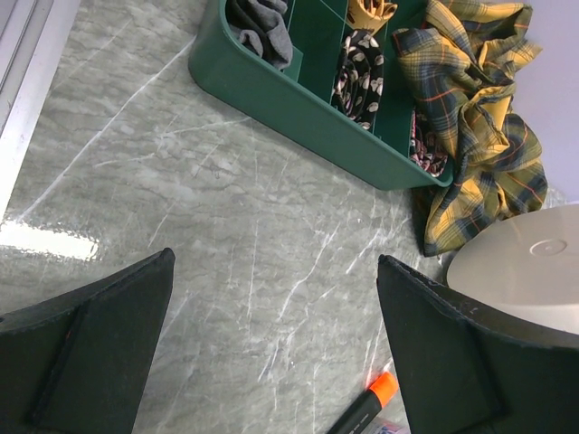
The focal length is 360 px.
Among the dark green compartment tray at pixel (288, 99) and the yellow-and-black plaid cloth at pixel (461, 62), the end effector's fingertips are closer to the dark green compartment tray.
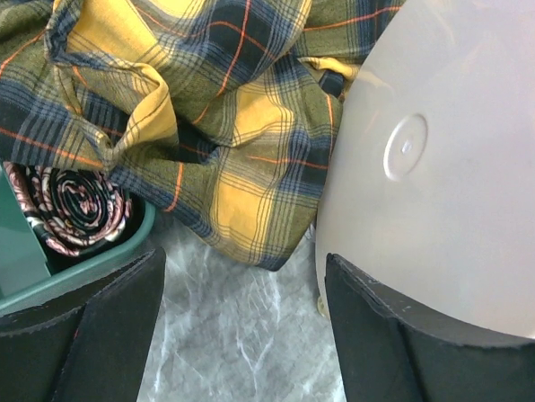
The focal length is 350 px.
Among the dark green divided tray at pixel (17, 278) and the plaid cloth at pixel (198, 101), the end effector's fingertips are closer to the plaid cloth.
